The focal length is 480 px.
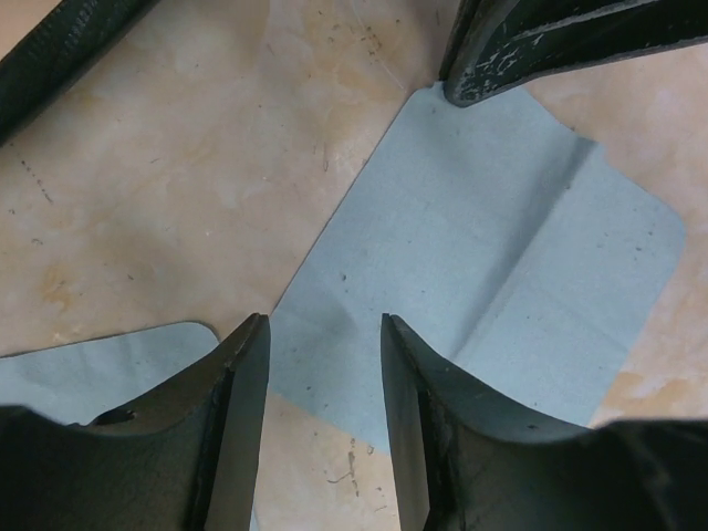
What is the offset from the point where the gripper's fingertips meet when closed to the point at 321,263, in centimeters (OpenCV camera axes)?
(-0.2, -2.0, 2.0)

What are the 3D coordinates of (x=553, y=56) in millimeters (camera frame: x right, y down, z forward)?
(61, -64, 149)

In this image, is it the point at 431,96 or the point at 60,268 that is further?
the point at 431,96

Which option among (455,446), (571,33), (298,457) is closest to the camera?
(455,446)

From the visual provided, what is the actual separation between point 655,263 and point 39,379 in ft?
0.77

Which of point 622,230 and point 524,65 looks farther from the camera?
point 622,230

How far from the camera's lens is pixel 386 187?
173 mm

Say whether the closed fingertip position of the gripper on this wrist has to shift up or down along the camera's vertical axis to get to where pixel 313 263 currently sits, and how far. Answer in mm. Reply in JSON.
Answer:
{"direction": "up", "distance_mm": 20}

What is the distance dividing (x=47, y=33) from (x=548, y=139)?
0.543ft

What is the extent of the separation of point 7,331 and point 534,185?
192 mm

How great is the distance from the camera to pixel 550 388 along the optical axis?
0.20 metres

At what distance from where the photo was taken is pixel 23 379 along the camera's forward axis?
0.483 feet

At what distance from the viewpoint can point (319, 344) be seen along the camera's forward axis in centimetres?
17.1

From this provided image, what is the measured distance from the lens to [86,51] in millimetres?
106

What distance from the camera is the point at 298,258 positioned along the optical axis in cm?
16.7

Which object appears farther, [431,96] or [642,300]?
[642,300]

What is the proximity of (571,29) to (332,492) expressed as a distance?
170 millimetres

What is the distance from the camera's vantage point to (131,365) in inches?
6.11

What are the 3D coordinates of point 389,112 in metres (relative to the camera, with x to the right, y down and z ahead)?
(0.012, -0.054, 0.171)

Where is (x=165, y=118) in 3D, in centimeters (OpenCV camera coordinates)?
(-6.2, -4.8, 15.3)

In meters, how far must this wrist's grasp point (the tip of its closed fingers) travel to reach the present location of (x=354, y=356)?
0.03

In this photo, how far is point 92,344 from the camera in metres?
0.15

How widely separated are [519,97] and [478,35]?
5.5 cm

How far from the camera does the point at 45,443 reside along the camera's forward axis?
3.4 centimetres

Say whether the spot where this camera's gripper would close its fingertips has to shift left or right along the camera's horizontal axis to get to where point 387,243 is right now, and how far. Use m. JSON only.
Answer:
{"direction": "right", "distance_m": 0.021}

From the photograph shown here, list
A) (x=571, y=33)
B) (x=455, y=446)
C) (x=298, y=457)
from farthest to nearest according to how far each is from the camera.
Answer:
1. (x=298, y=457)
2. (x=571, y=33)
3. (x=455, y=446)

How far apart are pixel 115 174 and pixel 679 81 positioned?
0.716ft
